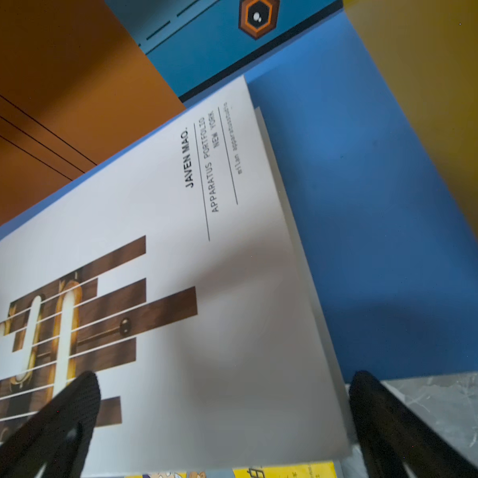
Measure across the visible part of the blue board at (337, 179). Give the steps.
True span ≈ 20.0 cm
Opposite edges: (268, 55), (446, 373)
Span in the image = sqrt((446 - 268)^2 + (373 - 55)^2) = 364 px
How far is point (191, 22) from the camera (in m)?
0.300
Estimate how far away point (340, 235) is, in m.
0.124
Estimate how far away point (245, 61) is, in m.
0.338
